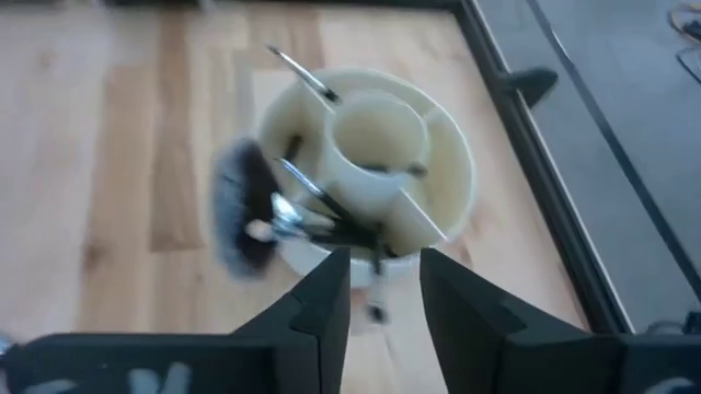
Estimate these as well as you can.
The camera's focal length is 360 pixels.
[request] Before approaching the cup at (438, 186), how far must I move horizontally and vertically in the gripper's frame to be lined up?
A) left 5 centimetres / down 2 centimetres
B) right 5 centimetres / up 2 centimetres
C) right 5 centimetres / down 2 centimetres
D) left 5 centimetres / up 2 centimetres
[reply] C)
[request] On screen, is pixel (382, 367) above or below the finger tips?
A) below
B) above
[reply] A)
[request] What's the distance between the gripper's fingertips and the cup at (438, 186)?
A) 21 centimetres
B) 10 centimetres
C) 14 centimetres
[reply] C)
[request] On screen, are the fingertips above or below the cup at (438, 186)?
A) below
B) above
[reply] A)
